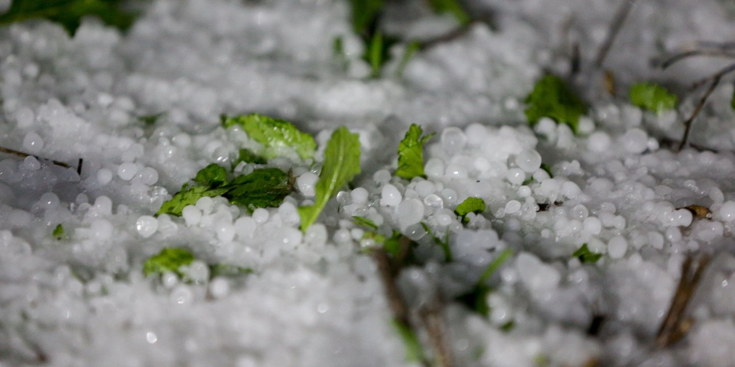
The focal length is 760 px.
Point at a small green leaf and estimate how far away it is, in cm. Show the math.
Location: (334, 172)
Edge pixels: (304, 231), (352, 133)
Size in pixels = sqrt((352 - 304)**2 + (231 - 133)**2) = 109 px
Real size ~ 4.0 cm
Distance = focal length * real size / size in pixels = 760 * 4.0 / 109 = 27.9 cm
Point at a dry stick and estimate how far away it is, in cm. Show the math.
Location: (681, 303)
Edge pixels: (664, 347), (702, 255)
Size in pixels = sqrt((702 - 664)**2 + (347 - 255)**2) = 100 px
Real size ~ 3.2 cm
Distance = focal length * real size / size in pixels = 760 * 3.2 / 100 = 24.3 cm
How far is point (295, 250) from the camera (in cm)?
26.6
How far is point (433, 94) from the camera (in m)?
0.350
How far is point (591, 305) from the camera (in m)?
0.248
